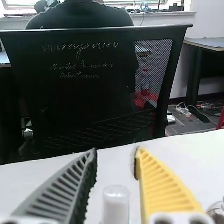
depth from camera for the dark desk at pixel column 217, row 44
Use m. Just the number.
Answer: 1.738
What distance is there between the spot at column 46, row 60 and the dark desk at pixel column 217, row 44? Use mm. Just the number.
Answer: 1650
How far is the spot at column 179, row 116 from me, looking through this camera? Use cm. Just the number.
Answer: 202.7
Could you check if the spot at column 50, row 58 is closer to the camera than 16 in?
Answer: no
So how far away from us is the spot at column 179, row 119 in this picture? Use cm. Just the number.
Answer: 195.9
